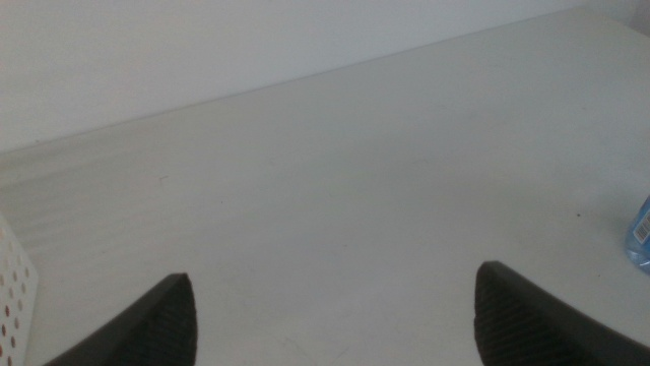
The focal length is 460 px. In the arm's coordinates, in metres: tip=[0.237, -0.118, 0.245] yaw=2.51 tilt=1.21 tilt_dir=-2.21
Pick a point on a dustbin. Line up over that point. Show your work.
Dustbin: pixel (12, 290)
Where the gripper would land: below the picture
Offset right in the picture ≈ -0.232 m
Offset up in the picture ≈ 0.135 m
Picture right, in the arm's axes = (cos(yaw), sin(yaw)) = (cos(2.51), sin(2.51)) = (-0.807, 0.590)
Picture up, in the arm's axes = (-sin(yaw), cos(yaw)) = (-0.590, -0.807)
Move = offset right × picture right + offset up × picture up = -0.232 × (-0.807, 0.590) + 0.135 × (-0.590, -0.807) = (0.108, -0.246) m
Target = tip + move = (0.237, -0.118) + (0.108, -0.246) = (0.345, -0.364) m
Distance to move = √(0.108² + (-0.246)²) = 0.269 m
Lined up before moving (within 0.02 m)? 0.269 ≥ 0.02, so no
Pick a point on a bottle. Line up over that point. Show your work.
Bottle: pixel (642, 236)
Where the gripper would land: below the picture
Offset right in the picture ≈ 0.265 m
Offset up in the picture ≈ 0.189 m
Picture right, in the arm's axes = (cos(yaw), sin(yaw)) = (cos(2.51), sin(2.51)) = (-0.807, 0.590)
Picture up, in the arm's axes = (-sin(yaw), cos(yaw)) = (-0.590, -0.807)
Move = offset right × picture right + offset up × picture up = 0.265 × (-0.807, 0.590) + 0.189 × (-0.590, -0.807) = (-0.325, 0.004) m
Target = tip + move = (0.237, -0.118) + (-0.325, 0.004) = (-0.088, -0.114) m
Distance to move = √((-0.325)² + 0.004²) = 0.325 m
Lined up before moving (within 0.02 m)? 0.325 ≥ 0.02, so no
